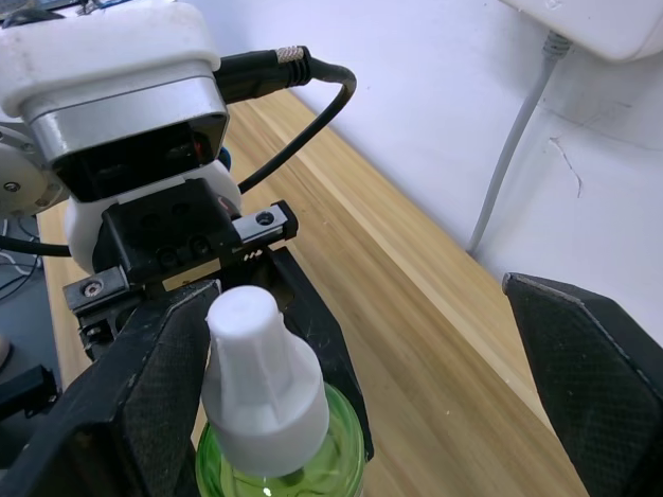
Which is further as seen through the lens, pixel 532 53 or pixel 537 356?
pixel 532 53

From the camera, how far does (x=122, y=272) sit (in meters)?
0.120

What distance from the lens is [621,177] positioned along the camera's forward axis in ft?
0.742

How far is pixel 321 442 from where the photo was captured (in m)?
0.093

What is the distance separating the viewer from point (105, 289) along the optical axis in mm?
119

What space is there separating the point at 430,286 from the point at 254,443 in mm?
231

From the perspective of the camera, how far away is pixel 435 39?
303mm

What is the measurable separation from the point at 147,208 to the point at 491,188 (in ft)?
0.842

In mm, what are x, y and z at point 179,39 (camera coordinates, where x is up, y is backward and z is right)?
(45, -88, -33)

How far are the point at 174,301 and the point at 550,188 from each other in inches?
10.22

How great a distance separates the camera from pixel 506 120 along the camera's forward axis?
277 mm

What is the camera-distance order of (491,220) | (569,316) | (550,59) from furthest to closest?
1. (491,220)
2. (550,59)
3. (569,316)

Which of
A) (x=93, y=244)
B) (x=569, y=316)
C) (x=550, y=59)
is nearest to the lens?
(x=569, y=316)

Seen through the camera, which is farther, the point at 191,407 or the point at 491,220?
the point at 491,220

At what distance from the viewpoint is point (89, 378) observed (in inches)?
2.44

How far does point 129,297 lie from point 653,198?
25.2 centimetres

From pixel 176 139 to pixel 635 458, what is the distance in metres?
0.106

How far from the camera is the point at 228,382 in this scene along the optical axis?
0.081m

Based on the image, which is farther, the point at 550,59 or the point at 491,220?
the point at 491,220

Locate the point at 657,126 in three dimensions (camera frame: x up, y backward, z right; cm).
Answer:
(6.1, -20.2, 16.2)

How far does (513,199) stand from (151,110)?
27.3 cm

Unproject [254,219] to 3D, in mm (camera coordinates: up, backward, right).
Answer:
(10, -142, -26)

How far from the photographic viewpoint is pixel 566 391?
0.075 metres
